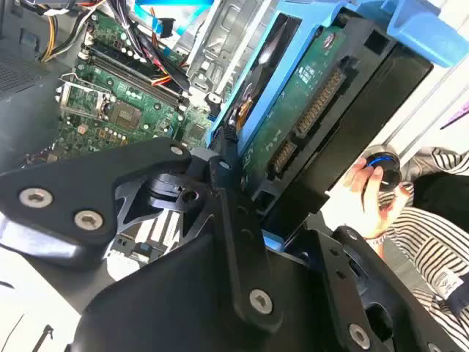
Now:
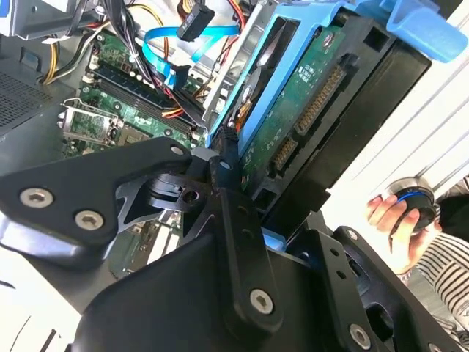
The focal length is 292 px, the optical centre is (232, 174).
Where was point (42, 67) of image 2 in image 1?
[40, 47]
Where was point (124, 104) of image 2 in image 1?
[117, 80]
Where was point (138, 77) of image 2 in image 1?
[129, 53]
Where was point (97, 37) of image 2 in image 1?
[92, 16]
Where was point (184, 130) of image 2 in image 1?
[171, 103]
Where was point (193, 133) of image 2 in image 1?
[180, 105]
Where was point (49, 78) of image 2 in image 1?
[47, 56]
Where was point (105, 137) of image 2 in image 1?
[99, 112]
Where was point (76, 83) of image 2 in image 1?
[72, 62]
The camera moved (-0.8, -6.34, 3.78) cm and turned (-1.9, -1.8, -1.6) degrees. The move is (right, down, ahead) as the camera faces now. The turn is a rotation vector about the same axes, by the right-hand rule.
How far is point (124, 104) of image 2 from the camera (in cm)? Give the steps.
Match in image 1: (117, 80)
Lens distortion: small
Without the rotation = (117, 80) rotated by (1.9, 1.8, 1.6) degrees = (129, 67)
Shift in y = 67 - 104 = -37 px
Pixels from centre = 67 - 174 = -107 px
Depth = (focal length * move down - pixels from centre * move ahead) / shift = (292 * (-6.34) - (-107) * 3.78) / (-37) = (-1851.28 - (-404.46)) / (-37) = -1446.82 / (-37) = 39.1 cm
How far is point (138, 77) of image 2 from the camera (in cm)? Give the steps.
Match in image 1: (129, 53)
Lens distortion: small
Without the rotation = (129, 53) rotated by (1.9, 1.8, 1.6) degrees = (141, 40)
Shift in y = 40 - 77 = -37 px
Pixels from centre = 40 - 174 = -134 px
Depth = (focal length * move down - pixels from centre * move ahead) / shift = (292 * (-6.34) - (-134) * 3.78) / (-37) = (-1851.28 - (-506.52)) / (-37) = -1344.76 / (-37) = 36.3 cm
